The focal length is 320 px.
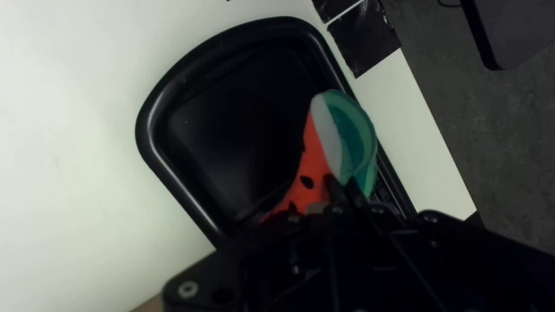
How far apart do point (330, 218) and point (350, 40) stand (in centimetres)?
18.5

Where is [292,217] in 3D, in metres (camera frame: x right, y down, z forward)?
(0.005, 0.023, 0.120)

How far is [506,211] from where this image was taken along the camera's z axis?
1.283 meters

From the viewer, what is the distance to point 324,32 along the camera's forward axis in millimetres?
254

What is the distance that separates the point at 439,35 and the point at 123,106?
1.110 m

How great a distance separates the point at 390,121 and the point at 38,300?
1.055 feet

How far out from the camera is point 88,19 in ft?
0.712

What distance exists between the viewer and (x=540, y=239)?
1358mm

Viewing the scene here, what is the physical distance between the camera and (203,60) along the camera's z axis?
8.56 inches

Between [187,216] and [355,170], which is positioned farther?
[187,216]

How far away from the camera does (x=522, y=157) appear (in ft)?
4.068

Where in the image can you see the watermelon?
[311,162]

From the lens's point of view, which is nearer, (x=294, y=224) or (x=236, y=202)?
(x=294, y=224)

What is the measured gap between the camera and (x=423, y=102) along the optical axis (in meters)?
0.285

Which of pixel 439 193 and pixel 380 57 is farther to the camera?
pixel 439 193

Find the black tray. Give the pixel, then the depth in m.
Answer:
[149,145], 0.213 m

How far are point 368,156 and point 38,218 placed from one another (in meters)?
0.239

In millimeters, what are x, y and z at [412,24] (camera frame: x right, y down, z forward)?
(434, -427, 1030)

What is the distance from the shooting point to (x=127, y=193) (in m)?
0.246
